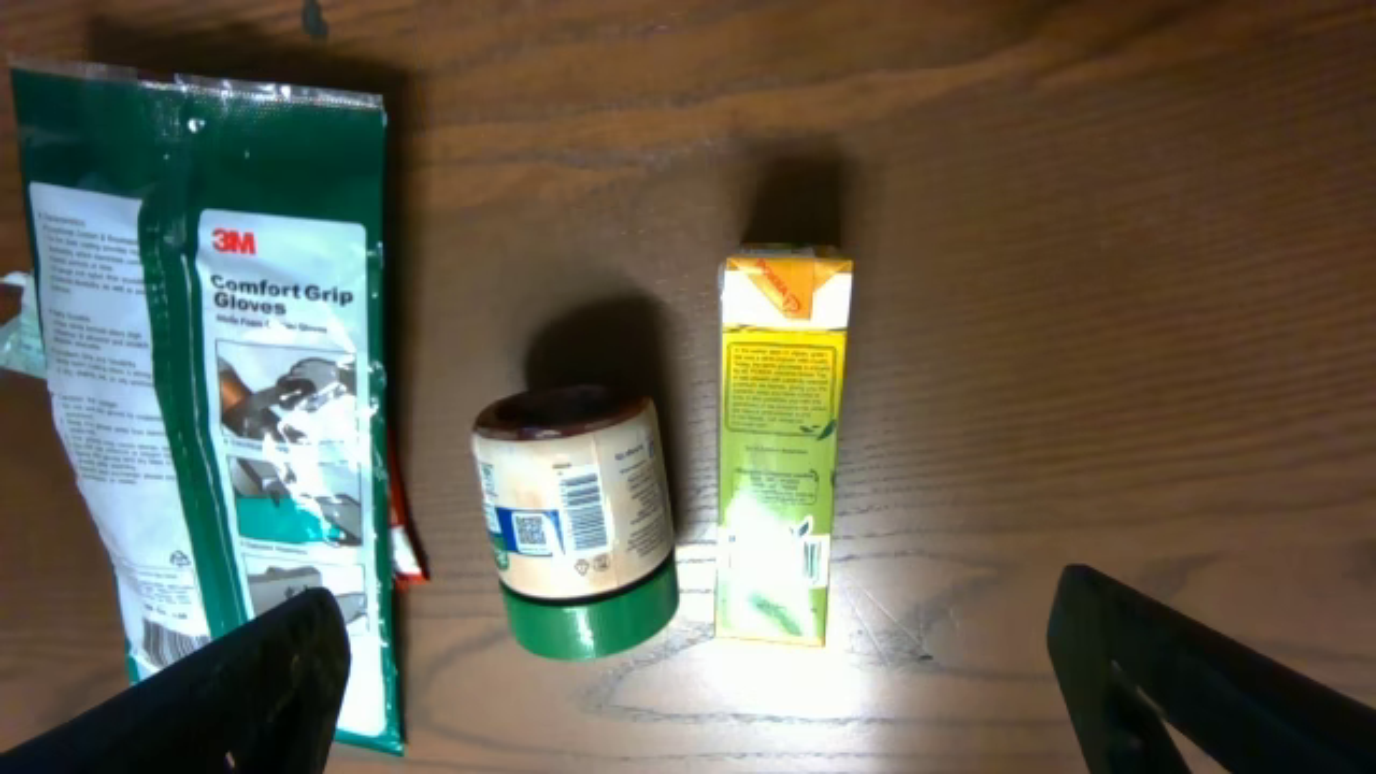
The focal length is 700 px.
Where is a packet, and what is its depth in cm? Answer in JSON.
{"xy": [203, 181], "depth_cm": 24.5}
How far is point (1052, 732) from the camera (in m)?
0.292
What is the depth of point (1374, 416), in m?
0.243
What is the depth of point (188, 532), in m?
0.290
